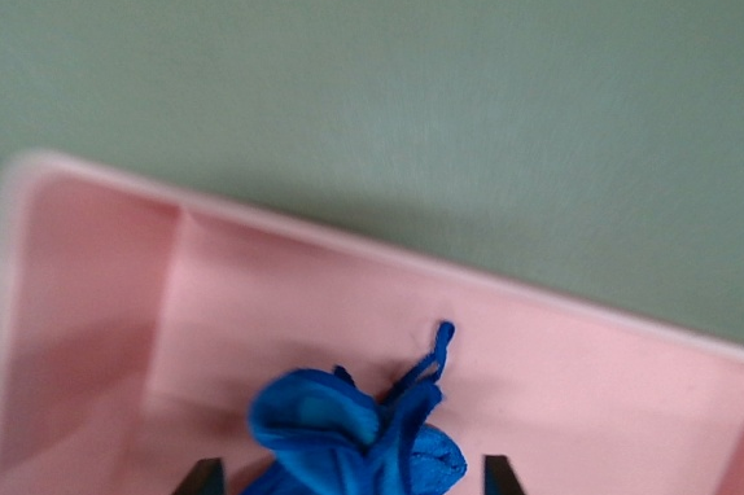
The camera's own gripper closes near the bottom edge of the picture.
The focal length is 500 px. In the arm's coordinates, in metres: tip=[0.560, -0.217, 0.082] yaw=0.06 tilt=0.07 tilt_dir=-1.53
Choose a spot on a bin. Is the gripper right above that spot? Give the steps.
Bin: at (592, 364)
Going straight down, the gripper lands at: (358, 421)
Error right in the image ≈ 0.114 m
Error up in the image ≈ 0.005 m
Image right, in the arm's axes = (cos(yaw), sin(yaw)) = (cos(0.06), sin(0.06)) = (0.998, 0.060)
Image up, in the arm's axes = (-sin(yaw), cos(yaw)) = (-0.060, 0.998)
Move = error right × image right + error up × image up = 0.114 × (0.998, 0.060) + 0.005 × (-0.060, 0.998) = (0.113, 0.012) m
Target = tip + move = (0.560, -0.217) + (0.113, 0.012) = (0.673, -0.205) m
Length of the move = √(0.113² + 0.012²) = 0.114 m
Lined up (within 0.02 m)? 0.114 ≥ 0.02, so no
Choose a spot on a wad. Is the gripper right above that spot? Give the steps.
Wad: at (348, 478)
Going straight down, the gripper lands at: (358, 421)
Error right in the image ≈ -0.004 m
Error up in the image ≈ -0.023 m
Image right, in the arm's axes = (cos(yaw), sin(yaw)) = (cos(0.06), sin(0.06)) = (0.998, 0.060)
Image up, in the arm's axes = (-sin(yaw), cos(yaw)) = (-0.060, 0.998)
Move = error right × image right + error up × image up = -0.004 × (0.998, 0.060) + (-0.023) × (-0.060, 0.998) = (-0.003, -0.023) m
Target = tip + move = (0.560, -0.217) + (-0.003, -0.023) = (0.557, -0.240) m
Length of the move = √((-0.003)² + (-0.023)²) = 0.023 m
Lined up (within 0.02 m)? 0.023 ≥ 0.02, so no
